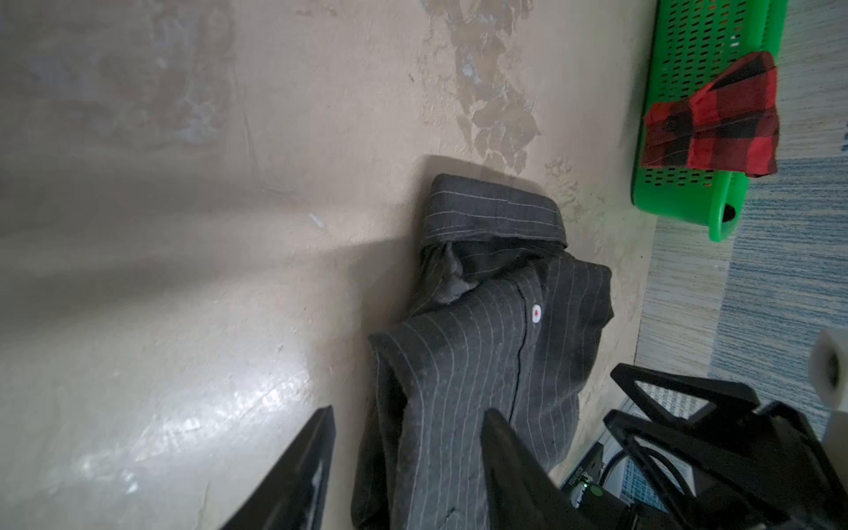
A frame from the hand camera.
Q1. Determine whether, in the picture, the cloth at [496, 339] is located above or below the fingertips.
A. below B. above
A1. B

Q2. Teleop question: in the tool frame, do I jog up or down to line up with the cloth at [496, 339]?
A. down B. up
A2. A

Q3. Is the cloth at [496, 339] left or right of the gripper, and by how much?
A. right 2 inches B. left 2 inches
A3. A

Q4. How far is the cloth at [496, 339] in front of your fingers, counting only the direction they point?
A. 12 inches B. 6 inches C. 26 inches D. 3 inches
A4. D

